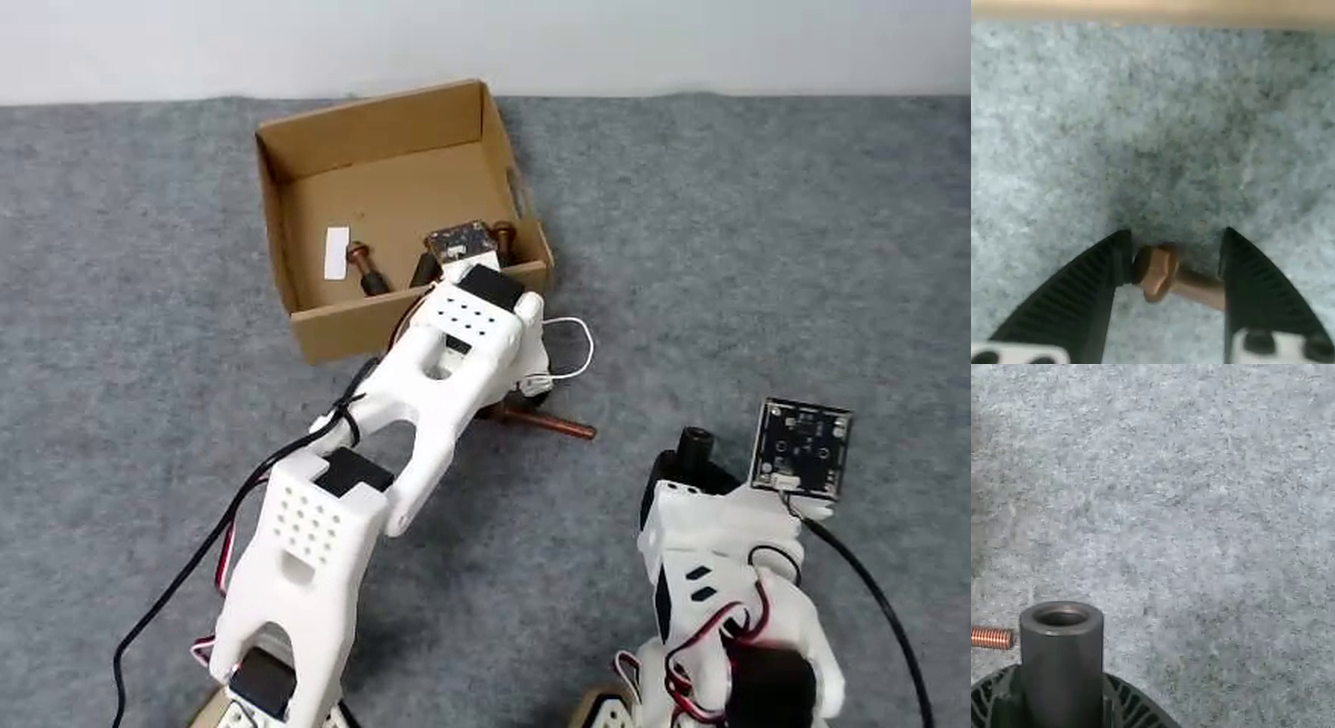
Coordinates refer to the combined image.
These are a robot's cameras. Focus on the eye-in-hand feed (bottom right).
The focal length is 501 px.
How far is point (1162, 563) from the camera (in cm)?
26.0
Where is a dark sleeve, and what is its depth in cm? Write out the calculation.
Location: (1062, 667)
Endpoints: (1021, 687), (1102, 687)
Size in pixels = 1102 - 1021 = 81 px
True size: about 2.0 cm
Distance from the camera = focal length * true size / size in pixels = 501 * 2.0 / 81 = 12.4 cm
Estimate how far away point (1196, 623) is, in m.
0.24
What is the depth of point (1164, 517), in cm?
27.3
